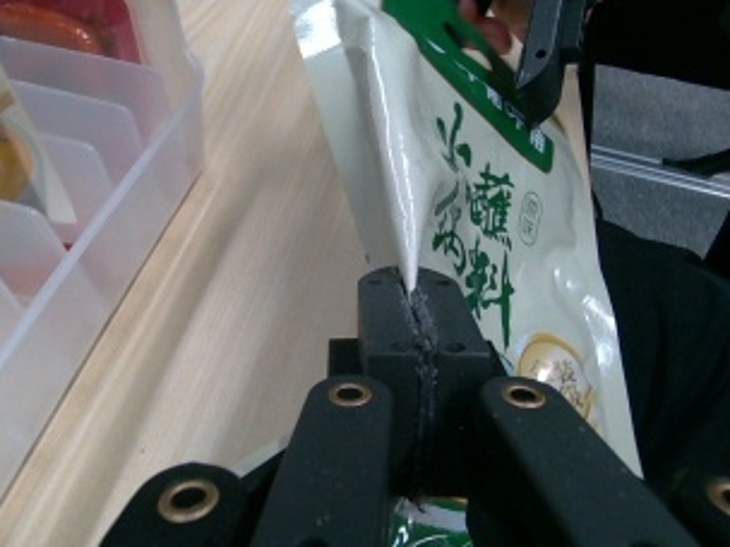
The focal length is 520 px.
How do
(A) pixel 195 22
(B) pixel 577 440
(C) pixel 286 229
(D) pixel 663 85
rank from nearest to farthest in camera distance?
(B) pixel 577 440, (C) pixel 286 229, (A) pixel 195 22, (D) pixel 663 85

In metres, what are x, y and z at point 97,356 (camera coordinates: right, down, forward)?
(-0.099, 0.031, 0.190)

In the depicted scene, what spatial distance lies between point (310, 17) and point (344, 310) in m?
0.13

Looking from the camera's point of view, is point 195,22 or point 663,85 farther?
point 663,85

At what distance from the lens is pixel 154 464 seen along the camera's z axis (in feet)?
0.55

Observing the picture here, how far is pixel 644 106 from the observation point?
5.040 ft

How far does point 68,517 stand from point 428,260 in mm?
136

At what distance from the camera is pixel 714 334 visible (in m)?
0.31

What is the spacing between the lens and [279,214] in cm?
24.3

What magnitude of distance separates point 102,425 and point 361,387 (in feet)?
0.46

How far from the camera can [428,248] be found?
0.379ft

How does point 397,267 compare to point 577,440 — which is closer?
point 577,440

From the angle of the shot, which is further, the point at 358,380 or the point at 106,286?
the point at 106,286

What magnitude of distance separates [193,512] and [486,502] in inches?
1.59

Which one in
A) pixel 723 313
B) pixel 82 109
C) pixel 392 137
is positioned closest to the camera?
pixel 392 137

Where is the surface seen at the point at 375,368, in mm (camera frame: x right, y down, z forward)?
(2, 14, 79)

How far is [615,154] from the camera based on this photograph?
134.4 cm

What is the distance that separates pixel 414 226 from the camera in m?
0.10

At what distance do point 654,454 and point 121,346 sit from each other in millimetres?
272

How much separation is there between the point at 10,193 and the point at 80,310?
0.146ft

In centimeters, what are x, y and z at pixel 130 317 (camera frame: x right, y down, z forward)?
(-9.1, 1.7, 20.2)

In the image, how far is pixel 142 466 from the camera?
0.549ft

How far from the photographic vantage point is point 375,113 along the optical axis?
0.325ft
